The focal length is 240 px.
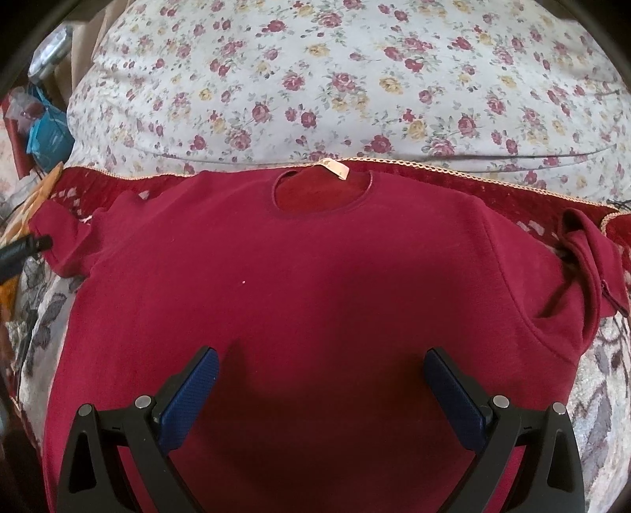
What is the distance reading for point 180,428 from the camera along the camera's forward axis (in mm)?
66

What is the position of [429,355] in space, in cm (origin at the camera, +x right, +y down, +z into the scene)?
(5.2, 3.5, 10.0)

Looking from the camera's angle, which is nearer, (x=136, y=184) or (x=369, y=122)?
(x=369, y=122)

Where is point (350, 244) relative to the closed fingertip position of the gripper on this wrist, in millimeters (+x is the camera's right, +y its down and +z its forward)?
(22, -61, 35)

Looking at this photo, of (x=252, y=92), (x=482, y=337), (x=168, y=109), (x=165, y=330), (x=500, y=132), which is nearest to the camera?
(x=482, y=337)

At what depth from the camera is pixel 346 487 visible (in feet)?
0.253

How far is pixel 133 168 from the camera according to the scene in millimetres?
338

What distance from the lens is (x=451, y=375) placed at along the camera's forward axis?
8.1cm

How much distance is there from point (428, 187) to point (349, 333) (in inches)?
6.69

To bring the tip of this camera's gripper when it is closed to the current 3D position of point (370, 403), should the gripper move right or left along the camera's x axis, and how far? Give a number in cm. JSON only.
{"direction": "right", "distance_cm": 2.3}

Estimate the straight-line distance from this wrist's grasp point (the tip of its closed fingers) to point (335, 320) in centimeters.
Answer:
1.7

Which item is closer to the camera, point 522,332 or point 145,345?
point 522,332

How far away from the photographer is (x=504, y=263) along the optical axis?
133 millimetres

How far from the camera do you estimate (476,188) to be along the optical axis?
23.1 centimetres

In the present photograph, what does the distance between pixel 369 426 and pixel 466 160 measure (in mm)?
301

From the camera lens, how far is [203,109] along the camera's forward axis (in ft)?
0.866

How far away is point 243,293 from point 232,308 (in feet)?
0.040

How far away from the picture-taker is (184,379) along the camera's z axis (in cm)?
8.0

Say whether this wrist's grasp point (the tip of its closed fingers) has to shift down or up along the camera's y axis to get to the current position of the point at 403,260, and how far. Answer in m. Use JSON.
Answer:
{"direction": "up", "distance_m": 0.049}

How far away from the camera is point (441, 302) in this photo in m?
0.128

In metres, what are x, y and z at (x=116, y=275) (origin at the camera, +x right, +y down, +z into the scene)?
(-0.177, -0.004, 0.160)

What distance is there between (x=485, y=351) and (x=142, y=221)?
309 millimetres

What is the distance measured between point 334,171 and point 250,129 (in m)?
0.150

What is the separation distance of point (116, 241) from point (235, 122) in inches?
8.52

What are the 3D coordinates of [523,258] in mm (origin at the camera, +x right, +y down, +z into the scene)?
(161, -17, 139)

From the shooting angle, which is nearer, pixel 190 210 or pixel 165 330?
pixel 165 330

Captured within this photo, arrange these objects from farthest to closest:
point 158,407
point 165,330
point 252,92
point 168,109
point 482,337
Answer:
point 168,109 → point 252,92 → point 165,330 → point 482,337 → point 158,407
